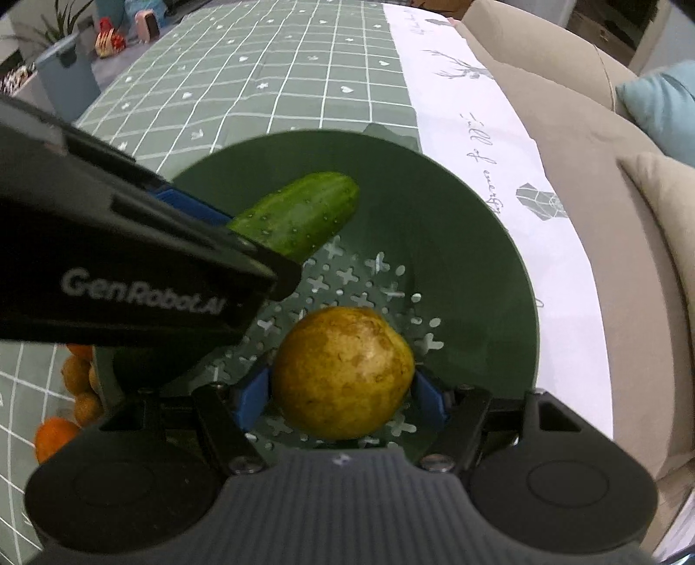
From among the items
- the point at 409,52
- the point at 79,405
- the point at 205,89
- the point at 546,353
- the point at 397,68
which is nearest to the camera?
the point at 79,405

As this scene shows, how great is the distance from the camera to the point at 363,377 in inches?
4.40

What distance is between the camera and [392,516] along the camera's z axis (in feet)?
0.139

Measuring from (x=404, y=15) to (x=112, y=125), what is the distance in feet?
2.019

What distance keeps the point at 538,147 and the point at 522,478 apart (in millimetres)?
396

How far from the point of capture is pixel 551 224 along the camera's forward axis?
258 millimetres

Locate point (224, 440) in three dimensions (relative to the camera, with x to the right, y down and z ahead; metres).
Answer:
(-0.027, 0.033, 0.064)

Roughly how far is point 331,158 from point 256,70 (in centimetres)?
29.1

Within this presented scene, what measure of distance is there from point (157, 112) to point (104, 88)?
1.498 metres

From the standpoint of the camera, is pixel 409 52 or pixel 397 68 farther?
pixel 409 52

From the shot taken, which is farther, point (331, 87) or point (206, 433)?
point (331, 87)

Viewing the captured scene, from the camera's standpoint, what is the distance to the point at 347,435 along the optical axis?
0.386ft

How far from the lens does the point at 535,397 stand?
8.0cm

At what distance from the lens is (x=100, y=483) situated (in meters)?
0.041

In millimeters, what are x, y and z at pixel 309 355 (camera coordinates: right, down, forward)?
(-12, 22, 115)

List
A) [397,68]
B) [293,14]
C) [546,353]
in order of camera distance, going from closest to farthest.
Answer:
[546,353] → [397,68] → [293,14]

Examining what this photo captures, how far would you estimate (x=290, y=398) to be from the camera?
4.55 inches

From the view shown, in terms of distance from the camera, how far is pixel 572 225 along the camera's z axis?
0.261 m

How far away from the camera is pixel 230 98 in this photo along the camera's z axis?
1.004ft

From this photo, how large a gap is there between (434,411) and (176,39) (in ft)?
2.302

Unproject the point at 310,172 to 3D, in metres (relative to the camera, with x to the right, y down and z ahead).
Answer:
(-0.018, -0.068, 0.174)

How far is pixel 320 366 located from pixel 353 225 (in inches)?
4.32

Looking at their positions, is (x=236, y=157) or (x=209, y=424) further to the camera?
(x=236, y=157)
